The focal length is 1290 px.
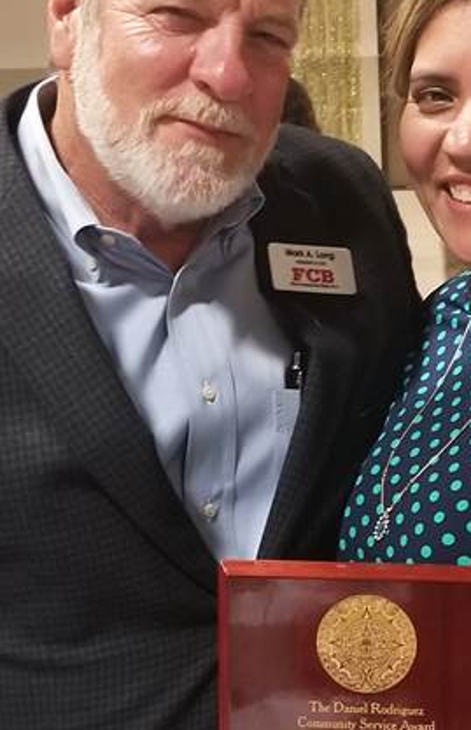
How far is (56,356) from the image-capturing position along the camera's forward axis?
50.3 inches

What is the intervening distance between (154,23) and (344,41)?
6493 mm

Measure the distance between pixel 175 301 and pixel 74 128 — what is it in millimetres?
216

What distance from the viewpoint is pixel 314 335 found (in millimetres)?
1464

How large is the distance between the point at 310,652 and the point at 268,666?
44 millimetres

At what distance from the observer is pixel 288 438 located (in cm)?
144

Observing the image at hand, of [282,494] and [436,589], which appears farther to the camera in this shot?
[282,494]

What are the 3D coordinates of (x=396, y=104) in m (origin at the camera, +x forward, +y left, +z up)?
(1.48, -0.18, 0.29)

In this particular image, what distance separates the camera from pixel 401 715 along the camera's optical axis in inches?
45.5

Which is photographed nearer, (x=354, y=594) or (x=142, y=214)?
(x=354, y=594)

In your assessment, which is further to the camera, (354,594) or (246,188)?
(246,188)

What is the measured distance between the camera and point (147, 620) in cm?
132

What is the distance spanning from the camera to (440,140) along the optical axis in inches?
52.5

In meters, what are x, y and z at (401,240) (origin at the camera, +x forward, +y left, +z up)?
(1.68, -0.22, 0.16)

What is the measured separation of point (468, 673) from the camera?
114 centimetres

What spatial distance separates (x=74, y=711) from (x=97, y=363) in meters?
0.36

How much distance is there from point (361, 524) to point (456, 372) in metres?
0.20

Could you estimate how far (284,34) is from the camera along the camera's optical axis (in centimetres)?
139

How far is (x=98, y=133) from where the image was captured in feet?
4.44

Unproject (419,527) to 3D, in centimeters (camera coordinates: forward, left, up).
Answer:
(129, -19, -16)

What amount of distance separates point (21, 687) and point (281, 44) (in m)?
0.73
